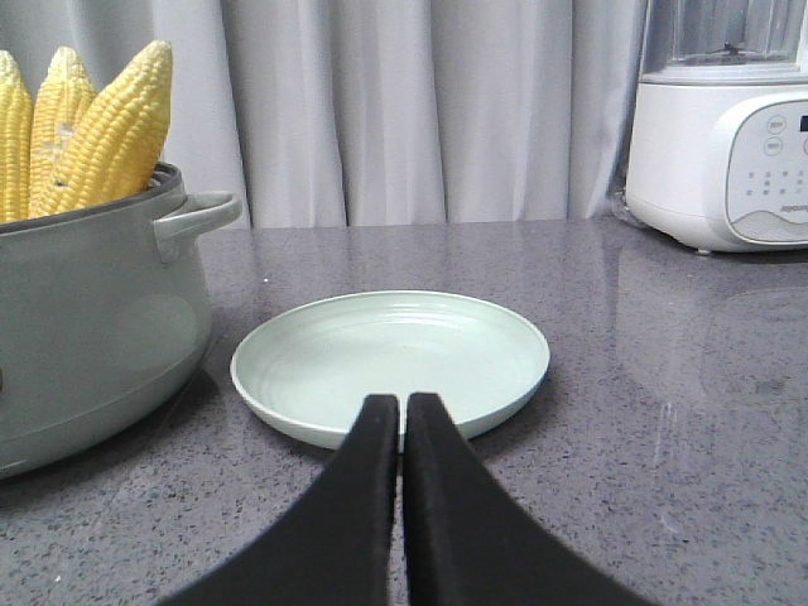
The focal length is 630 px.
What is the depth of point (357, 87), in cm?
76.3
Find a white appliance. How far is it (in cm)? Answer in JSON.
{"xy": [726, 140], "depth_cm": 56.9}
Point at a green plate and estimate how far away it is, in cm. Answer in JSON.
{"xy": [380, 347], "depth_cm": 44.3}
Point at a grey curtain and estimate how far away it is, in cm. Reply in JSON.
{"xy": [442, 114], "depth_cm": 76.7}
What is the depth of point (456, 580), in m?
0.062
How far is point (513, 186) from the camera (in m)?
0.795
